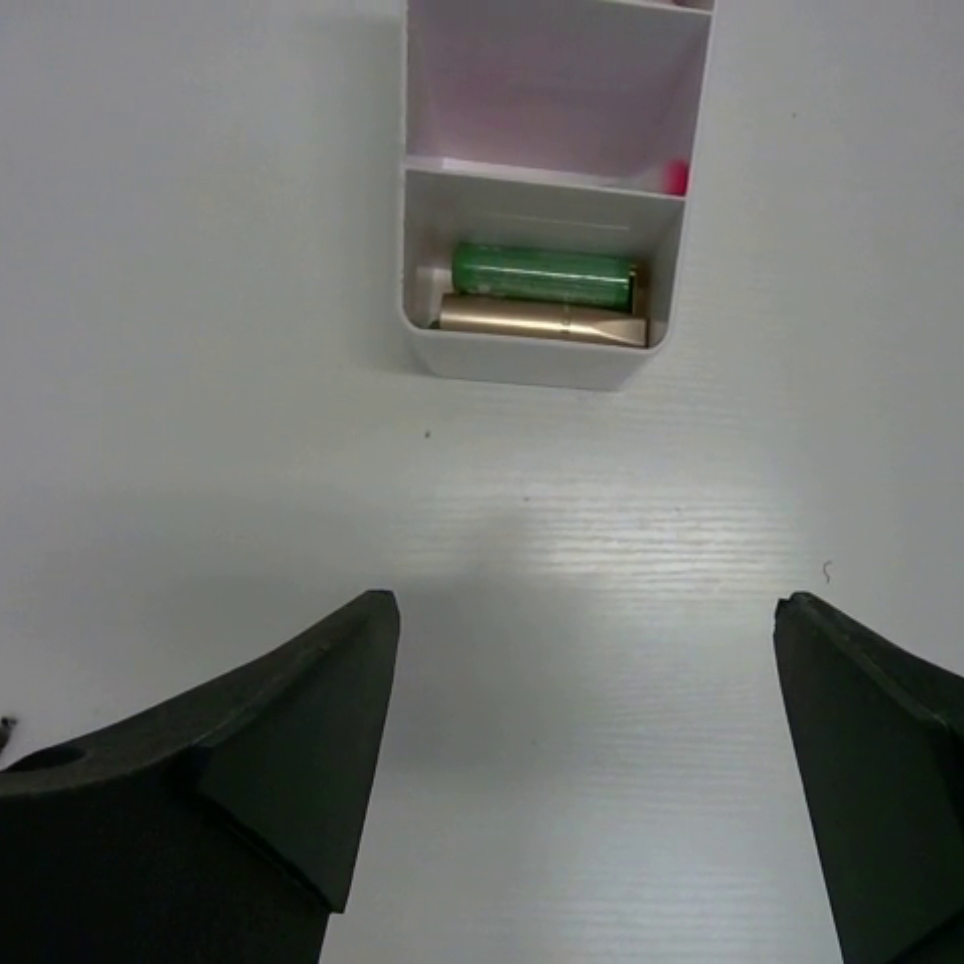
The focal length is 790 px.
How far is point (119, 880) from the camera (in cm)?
6.1
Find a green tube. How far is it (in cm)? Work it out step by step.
Position in the image: (485, 270)
Edges: (453, 265), (633, 285)
Span in the image = sqrt((633 - 453)^2 + (285 - 265)^2) = 181 px
Actual span ≈ 6.9 cm
Depth = focal length * actual span / span in the image = 790 * 6.9 / 181 = 30.1 cm
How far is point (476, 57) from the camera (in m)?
0.268
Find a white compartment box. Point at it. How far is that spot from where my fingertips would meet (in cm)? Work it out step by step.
Where the fingertips would meet: pixel (583, 606), depth ≈ 14.9 cm
White compartment box: pixel (551, 111), depth ≈ 29.9 cm
Ahead = object depth - fingertip depth = 29.9 - 14.9 = 15.0 cm
Right of the fingertips ≈ -1.5 cm
Down from the fingertips ≈ -16.6 cm
Total distance = sqrt(ahead^2 + right^2 + down^2) = sqrt(15.0^2 + (-1.5)^2 + (-16.6)^2) = 22.4 cm
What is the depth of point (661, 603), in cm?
34.0
